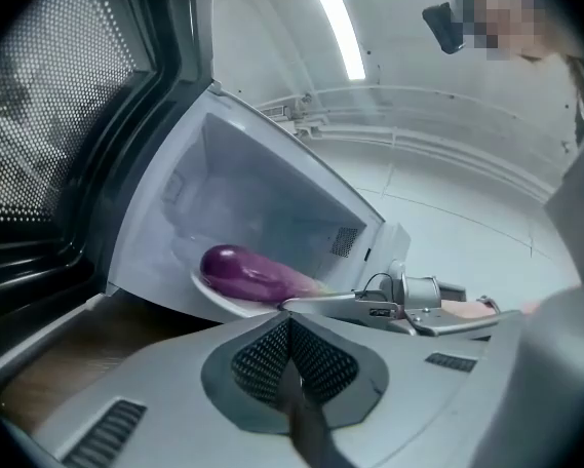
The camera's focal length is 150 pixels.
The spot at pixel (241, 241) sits 0.427 m from the camera.
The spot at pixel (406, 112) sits 1.613 m from the camera.
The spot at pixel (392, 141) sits 1.678 m from the camera.
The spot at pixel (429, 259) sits 1.492 m from the camera.
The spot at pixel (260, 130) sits 0.155 m from the camera.
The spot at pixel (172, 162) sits 0.125 m from the camera.
